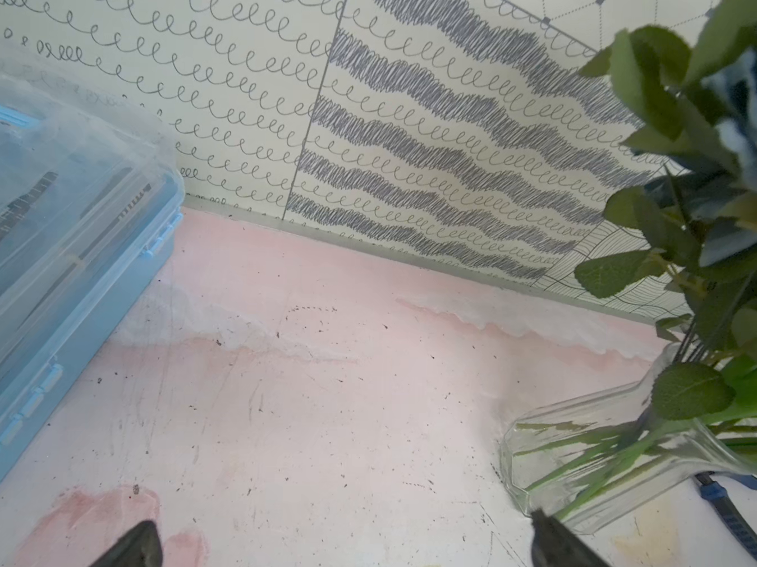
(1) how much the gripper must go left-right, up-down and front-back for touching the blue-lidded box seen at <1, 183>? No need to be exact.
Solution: Head 9 in to the left, 2 in up and 8 in forward.
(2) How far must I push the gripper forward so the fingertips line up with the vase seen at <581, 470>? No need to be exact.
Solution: Something like 7 in.
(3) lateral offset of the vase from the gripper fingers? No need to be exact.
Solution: 8 in to the right, roughly.
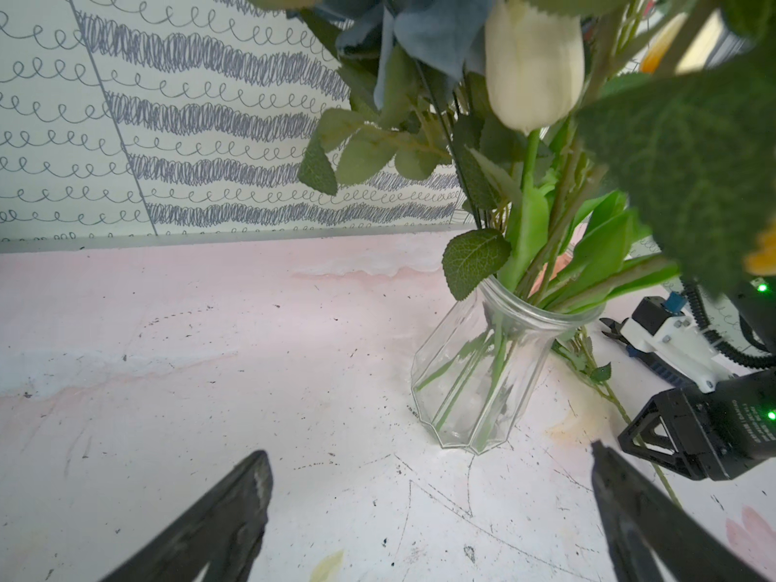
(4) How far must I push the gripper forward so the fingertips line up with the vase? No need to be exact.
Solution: Something like 5 in.
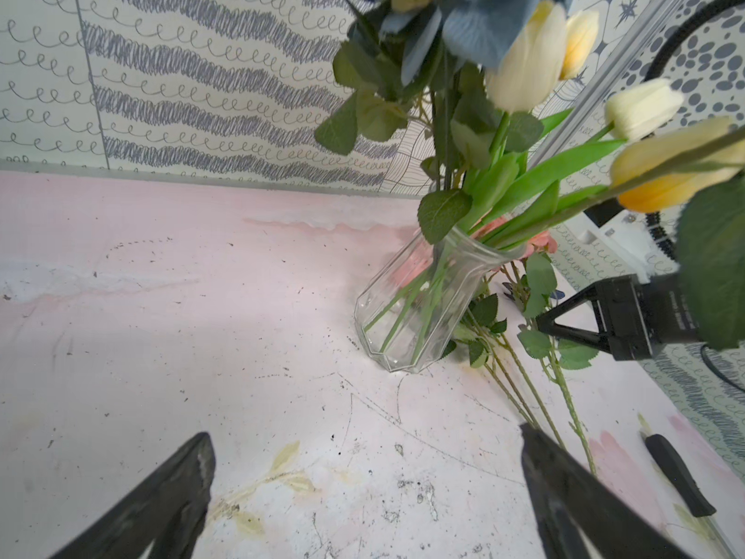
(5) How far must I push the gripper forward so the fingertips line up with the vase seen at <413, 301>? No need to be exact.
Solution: Something like 8 in.
